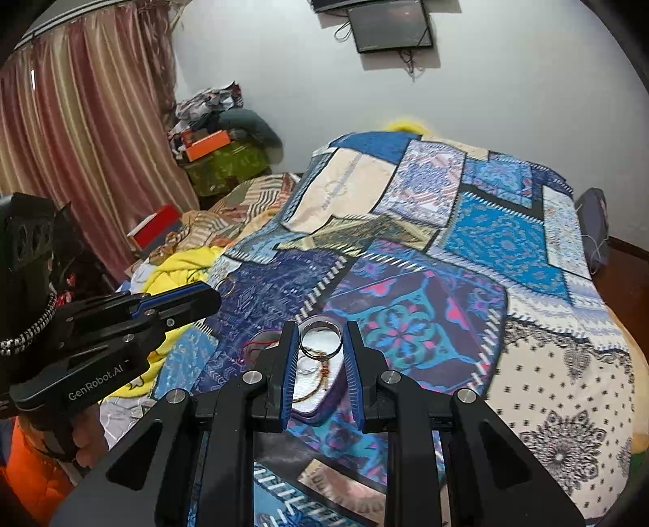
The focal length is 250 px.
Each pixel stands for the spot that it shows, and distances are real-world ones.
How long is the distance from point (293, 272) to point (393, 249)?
0.449 ft

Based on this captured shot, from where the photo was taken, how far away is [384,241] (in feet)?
1.128

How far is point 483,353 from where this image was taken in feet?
0.620

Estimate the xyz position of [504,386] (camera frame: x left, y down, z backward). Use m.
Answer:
(-0.177, 0.111, -0.166)

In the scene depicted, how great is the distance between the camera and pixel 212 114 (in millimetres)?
1272

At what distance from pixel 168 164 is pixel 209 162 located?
423 mm

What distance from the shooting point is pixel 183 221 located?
97.2cm

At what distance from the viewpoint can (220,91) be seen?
49.79 inches

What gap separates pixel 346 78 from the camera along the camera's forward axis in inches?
43.27

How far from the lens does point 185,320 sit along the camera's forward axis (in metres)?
0.132

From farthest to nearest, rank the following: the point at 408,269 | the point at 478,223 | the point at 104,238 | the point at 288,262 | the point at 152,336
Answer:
1. the point at 104,238
2. the point at 478,223
3. the point at 288,262
4. the point at 408,269
5. the point at 152,336

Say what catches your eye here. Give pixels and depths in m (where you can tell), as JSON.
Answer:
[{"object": "red thread bracelet", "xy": [260, 345]}, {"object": "orange box", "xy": [207, 150], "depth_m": 1.321}, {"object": "silver bangle", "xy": [321, 341]}, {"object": "purple-rimmed jewelry tray", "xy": [321, 405], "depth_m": 0.180}, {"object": "patchwork bedspread", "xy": [467, 251], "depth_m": 0.344}, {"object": "curtain", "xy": [81, 142]}]

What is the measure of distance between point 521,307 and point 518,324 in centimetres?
3.0

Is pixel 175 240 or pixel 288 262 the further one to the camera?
pixel 175 240

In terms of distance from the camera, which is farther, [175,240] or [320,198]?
[175,240]

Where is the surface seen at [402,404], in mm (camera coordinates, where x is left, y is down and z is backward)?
(-26, 41, -65)

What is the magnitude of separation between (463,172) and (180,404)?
0.659 meters

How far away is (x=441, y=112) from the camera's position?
99.5 cm
